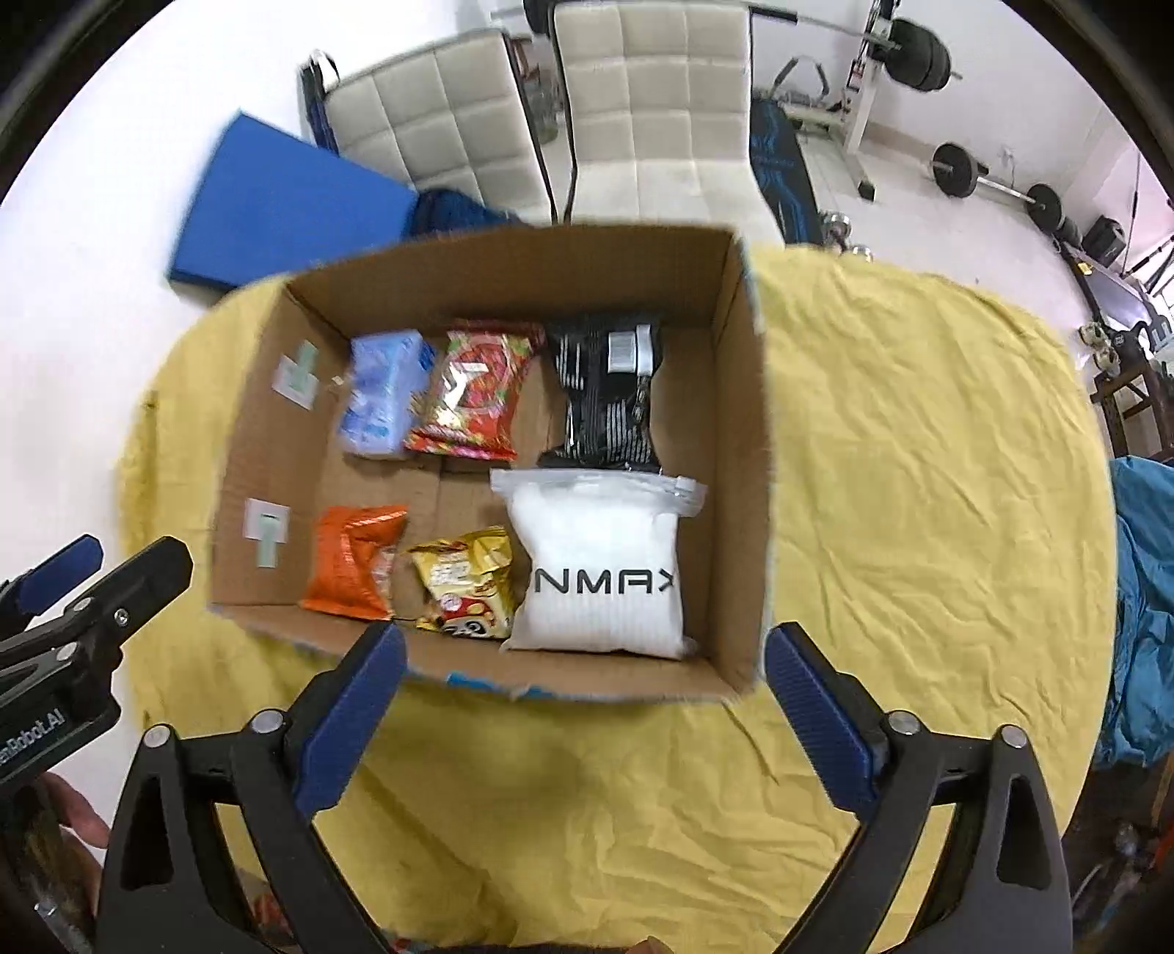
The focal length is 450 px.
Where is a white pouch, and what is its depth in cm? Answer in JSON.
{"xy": [599, 566], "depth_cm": 22.7}
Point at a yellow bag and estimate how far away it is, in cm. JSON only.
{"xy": [467, 584], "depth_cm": 24.7}
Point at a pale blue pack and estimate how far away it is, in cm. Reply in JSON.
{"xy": [386, 401], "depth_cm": 28.4}
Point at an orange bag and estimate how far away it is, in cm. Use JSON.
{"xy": [349, 562], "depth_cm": 25.5}
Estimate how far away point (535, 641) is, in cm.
22.9
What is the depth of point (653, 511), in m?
0.24
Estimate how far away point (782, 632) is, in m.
0.10
